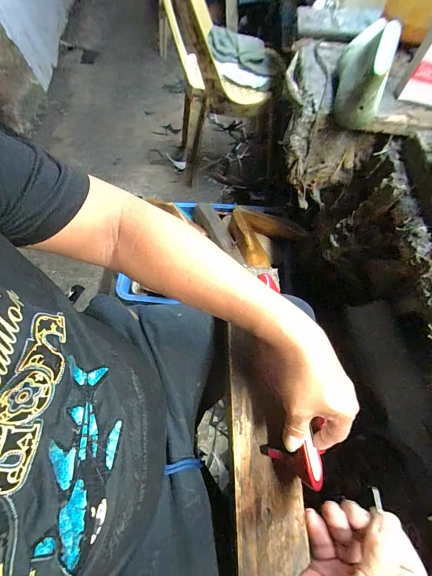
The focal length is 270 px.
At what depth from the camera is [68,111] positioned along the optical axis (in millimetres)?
1448

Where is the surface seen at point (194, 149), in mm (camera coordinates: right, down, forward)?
(-90, -579, 1113)

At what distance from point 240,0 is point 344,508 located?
1.94 metres

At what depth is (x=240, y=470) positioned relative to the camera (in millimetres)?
333

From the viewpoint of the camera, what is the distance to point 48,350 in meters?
0.21

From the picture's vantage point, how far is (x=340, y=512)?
23.0cm

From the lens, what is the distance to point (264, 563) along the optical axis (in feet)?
1.00

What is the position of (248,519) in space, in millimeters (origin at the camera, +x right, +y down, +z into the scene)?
(39, 277, 318)

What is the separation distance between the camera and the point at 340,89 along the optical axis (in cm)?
39.7

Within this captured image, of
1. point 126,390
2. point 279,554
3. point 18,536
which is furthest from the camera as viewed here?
point 279,554

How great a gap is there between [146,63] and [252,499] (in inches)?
81.76

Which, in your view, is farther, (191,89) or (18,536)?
(191,89)

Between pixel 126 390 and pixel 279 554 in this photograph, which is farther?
pixel 279 554

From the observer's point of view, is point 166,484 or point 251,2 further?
point 251,2

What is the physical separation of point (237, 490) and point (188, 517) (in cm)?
8.2

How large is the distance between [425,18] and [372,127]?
0.828 feet

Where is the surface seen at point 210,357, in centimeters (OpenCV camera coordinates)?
(-1.0, 11.8, 45.1)

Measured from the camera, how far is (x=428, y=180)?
376 millimetres

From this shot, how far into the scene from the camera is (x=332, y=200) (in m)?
0.57

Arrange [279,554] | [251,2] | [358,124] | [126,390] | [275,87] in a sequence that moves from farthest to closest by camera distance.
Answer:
1. [251,2]
2. [275,87]
3. [358,124]
4. [279,554]
5. [126,390]

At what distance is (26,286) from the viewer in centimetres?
20.7

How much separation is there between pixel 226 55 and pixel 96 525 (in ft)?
4.37
